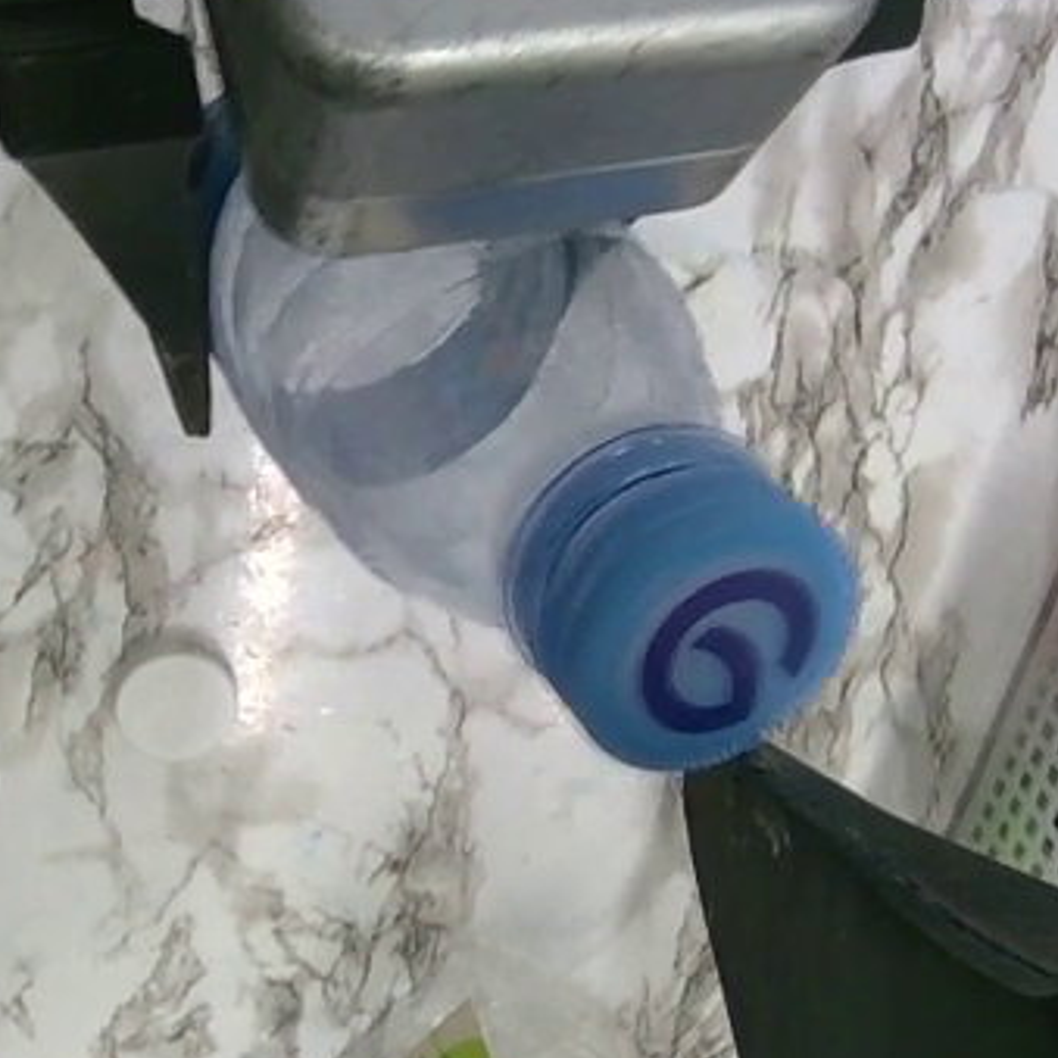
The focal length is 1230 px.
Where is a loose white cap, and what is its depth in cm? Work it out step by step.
Location: (173, 700)
Edges: (173, 631), (173, 759)
Span in the image = 759 − 631 = 128 px
True span ≈ 4.1 cm
Depth = focal length × true span / span in the image = 1230 × 4.1 / 128 = 39.4 cm
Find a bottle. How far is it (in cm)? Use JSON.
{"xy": [435, 407], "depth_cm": 14.2}
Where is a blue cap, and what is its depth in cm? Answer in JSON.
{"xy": [685, 610], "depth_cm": 11.4}
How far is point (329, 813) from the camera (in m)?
0.430
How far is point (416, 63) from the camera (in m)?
0.073
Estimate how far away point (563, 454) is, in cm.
12.8
